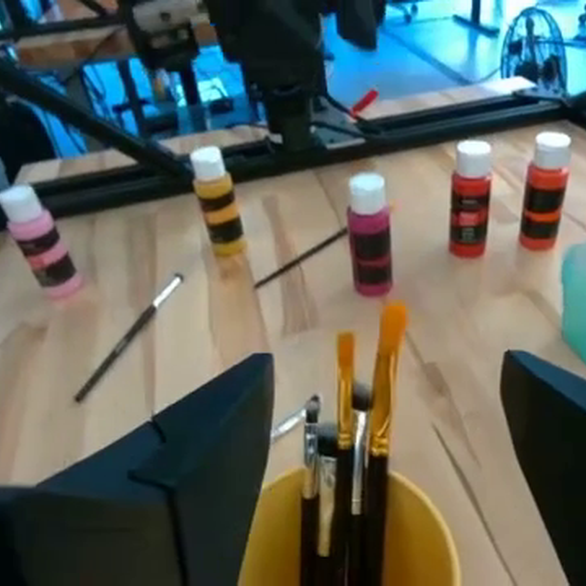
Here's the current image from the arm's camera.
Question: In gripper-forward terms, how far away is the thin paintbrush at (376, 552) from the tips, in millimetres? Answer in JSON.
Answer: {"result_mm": 46}

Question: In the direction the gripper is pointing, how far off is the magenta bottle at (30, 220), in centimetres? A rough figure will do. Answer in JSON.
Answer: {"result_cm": 33}

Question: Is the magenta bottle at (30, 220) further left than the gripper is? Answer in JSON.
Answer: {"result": true}

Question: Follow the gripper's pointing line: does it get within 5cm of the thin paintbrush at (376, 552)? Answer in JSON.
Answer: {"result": false}

